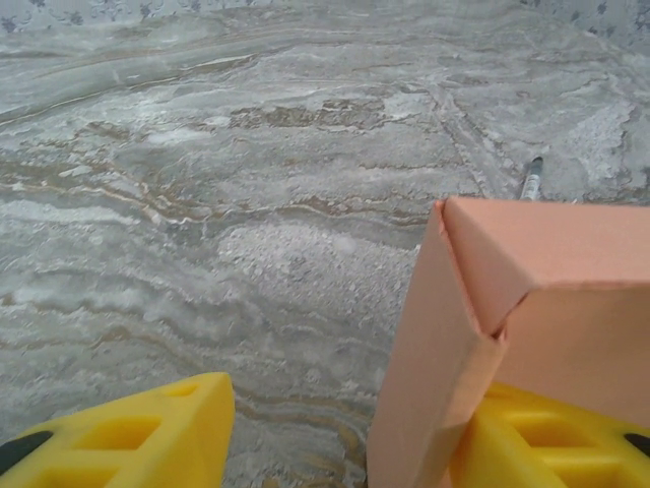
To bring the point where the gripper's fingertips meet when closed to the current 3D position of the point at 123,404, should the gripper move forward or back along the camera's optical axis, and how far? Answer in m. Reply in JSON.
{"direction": "back", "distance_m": 0.020}

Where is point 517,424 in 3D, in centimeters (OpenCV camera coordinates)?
(3.3, 3.1, 6.9)

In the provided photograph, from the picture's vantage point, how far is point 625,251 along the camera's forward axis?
0.222 feet

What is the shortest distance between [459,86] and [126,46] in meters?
0.289

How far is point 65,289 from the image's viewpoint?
175mm

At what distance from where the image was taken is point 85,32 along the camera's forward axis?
1.123 ft

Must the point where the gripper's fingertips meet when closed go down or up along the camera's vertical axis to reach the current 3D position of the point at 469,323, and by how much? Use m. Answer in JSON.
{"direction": "up", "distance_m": 0.022}

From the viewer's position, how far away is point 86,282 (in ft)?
0.586

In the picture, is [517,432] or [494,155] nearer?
[517,432]

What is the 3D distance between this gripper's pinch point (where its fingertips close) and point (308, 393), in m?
0.068

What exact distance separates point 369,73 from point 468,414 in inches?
12.96

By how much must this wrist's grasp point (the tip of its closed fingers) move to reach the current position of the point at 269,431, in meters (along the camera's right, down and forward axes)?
(-0.023, 0.034, 0.053)

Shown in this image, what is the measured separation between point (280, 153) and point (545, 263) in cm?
21.6

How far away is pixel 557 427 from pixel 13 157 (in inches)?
11.24

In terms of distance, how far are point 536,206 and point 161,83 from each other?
29.7 centimetres

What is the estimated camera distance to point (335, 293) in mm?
190

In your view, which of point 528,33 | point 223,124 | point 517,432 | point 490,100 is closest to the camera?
point 517,432

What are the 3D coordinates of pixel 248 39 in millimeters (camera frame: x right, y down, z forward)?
(-76, -191, 369)

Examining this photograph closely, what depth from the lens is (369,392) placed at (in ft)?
0.523

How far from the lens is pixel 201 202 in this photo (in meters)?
0.220

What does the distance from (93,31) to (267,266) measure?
0.999 ft

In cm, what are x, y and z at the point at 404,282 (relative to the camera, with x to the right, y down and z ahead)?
(3.7, 1.9, 19.9)

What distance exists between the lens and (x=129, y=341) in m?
0.162

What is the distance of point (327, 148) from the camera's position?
0.875ft

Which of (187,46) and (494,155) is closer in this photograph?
(494,155)

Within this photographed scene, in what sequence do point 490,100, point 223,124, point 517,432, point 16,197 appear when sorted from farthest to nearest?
point 490,100 → point 223,124 → point 16,197 → point 517,432

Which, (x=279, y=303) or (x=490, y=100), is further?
(x=490, y=100)
